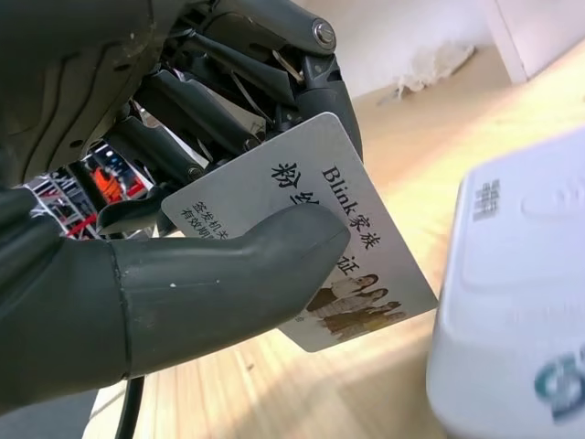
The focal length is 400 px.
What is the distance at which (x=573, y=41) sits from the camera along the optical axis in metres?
0.309

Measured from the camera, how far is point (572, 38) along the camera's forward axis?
0.308 metres

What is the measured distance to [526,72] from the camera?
301 mm

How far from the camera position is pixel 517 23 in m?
0.293

